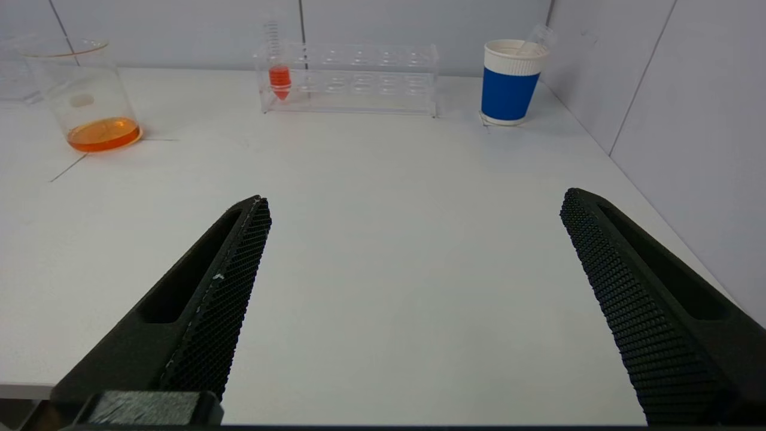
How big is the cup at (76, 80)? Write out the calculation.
Physical size ≈ 13.6 cm
Edge pixels: (60, 38), (103, 150)
Size in pixels = √((103 − 60)² + (150 − 38)²) = 120 px
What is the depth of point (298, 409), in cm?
21.5
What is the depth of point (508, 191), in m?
0.389
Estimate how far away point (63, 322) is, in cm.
25.7
